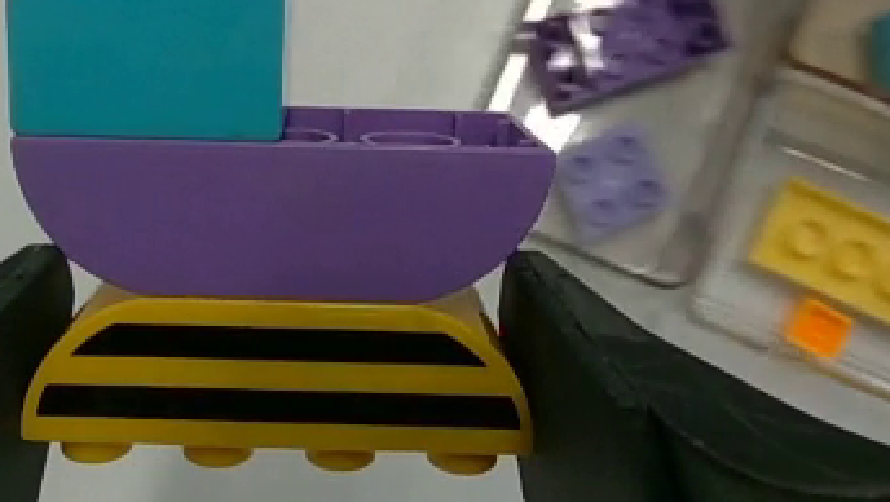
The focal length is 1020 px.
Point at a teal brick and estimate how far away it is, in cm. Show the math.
Location: (120, 53)
Edges: (9, 50), (284, 57)
Span in the image = √((284 - 9)² + (57 - 50)²) = 275 px
Real span ≈ 3.1 cm
Depth = focal length × real span / span in the image = 1020 × 3.1 / 275 = 11.5 cm
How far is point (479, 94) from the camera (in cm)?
36.7
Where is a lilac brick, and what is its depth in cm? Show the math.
Location: (609, 177)
Edges: (564, 201), (655, 163)
Span in the image = √((655 - 564)² + (201 - 163)²) = 99 px
Real span ≈ 3.3 cm
Depth = focal length × real span / span in the image = 1020 × 3.3 / 99 = 34.0 cm
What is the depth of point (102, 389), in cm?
12.1
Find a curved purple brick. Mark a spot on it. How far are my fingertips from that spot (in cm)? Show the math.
Where the fingertips would meet: at (280, 275), depth ≈ 14.9 cm
Curved purple brick: at (355, 208), depth ≈ 11.7 cm
Ahead = object depth - fingertip depth = 11.7 - 14.9 = -3.2 cm
Right of the fingertips ≈ 1.0 cm
Down from the fingertips ≈ -1.1 cm
Distance = √(ahead² + right² + down²) = √((-3.2)² + 1.0² + (-1.1)²) = 3.5 cm
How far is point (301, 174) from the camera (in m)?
0.116
